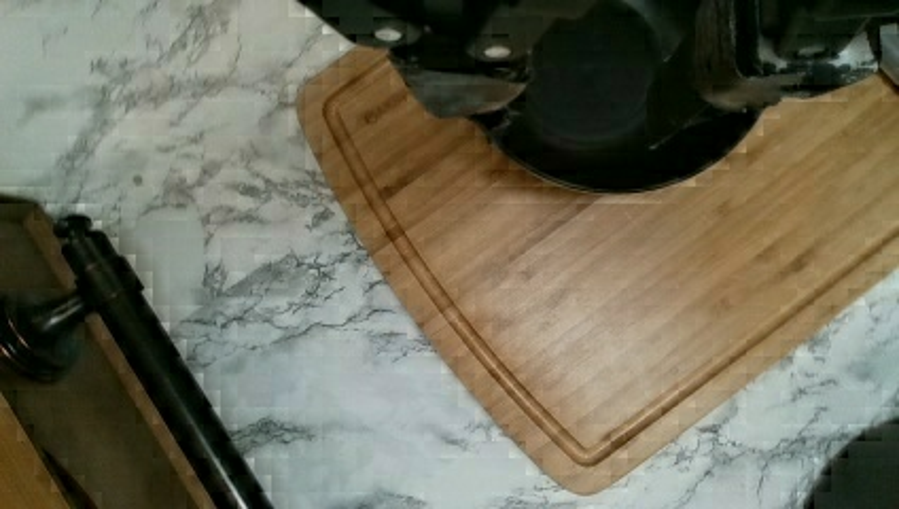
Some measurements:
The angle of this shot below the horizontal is 86 deg.
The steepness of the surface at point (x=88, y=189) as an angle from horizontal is 0 deg.
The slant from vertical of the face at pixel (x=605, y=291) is 89 deg.
